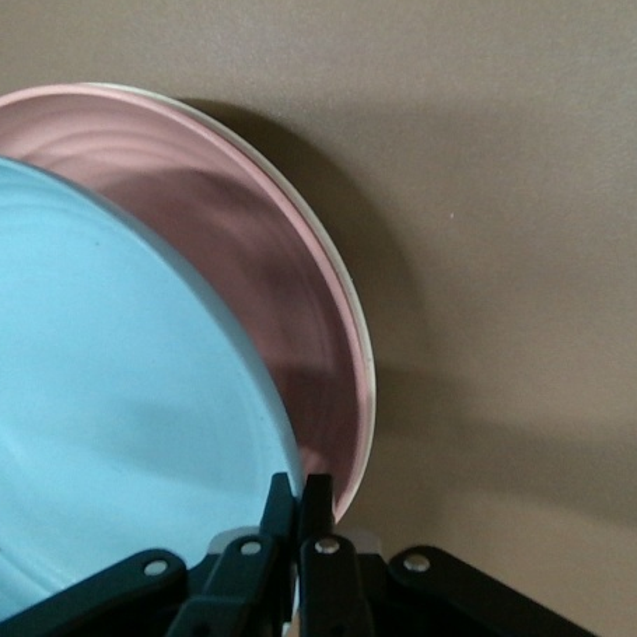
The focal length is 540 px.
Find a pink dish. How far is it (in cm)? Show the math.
Pixel: (154, 154)
Edge pixels: (31, 88), (373, 405)
Size in pixels = √((373 - 31)² + (405 - 88)²) = 466 px
Real size ≈ 15.0 cm
Depth = focal length · real size / size in pixels = 540 · 15.0 / 466 = 17.4 cm
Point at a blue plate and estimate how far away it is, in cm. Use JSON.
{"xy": [86, 409], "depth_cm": 18.9}
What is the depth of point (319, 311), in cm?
18.9
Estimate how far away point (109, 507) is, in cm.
20.2
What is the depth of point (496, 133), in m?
0.168
